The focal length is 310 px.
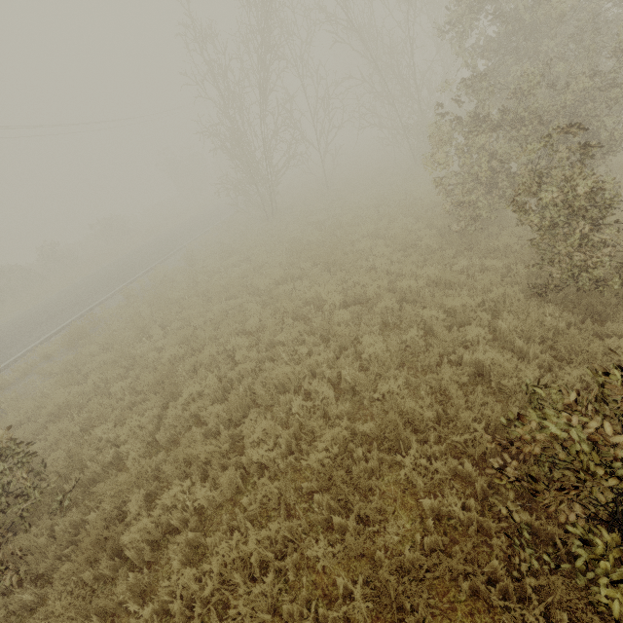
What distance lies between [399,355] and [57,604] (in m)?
6.21

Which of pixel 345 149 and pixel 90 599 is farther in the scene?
pixel 345 149

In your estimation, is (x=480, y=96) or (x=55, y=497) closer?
(x=55, y=497)

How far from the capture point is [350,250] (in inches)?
459

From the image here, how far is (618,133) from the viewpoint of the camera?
25.3ft

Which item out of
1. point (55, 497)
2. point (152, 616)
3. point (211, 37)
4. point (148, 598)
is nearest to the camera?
point (152, 616)

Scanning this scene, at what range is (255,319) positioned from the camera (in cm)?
902

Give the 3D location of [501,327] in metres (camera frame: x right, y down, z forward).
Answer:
(3.66, 0.31, 5.99)

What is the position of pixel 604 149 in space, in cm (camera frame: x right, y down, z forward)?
(713, -395, 760)

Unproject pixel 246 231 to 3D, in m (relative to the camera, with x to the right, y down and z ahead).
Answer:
(-3.58, -4.44, 17.22)

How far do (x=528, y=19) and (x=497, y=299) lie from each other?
28.8 ft

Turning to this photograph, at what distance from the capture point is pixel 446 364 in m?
5.54

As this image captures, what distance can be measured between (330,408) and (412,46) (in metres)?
20.1

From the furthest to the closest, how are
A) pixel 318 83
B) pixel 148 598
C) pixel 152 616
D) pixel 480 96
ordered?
1. pixel 318 83
2. pixel 480 96
3. pixel 148 598
4. pixel 152 616

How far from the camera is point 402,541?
3828 mm

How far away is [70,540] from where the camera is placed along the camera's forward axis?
16.5ft

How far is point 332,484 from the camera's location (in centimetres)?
469

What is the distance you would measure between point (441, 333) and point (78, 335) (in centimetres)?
1285

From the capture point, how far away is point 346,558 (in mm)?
3766

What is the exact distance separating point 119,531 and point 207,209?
106 feet

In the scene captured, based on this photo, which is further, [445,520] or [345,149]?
[345,149]
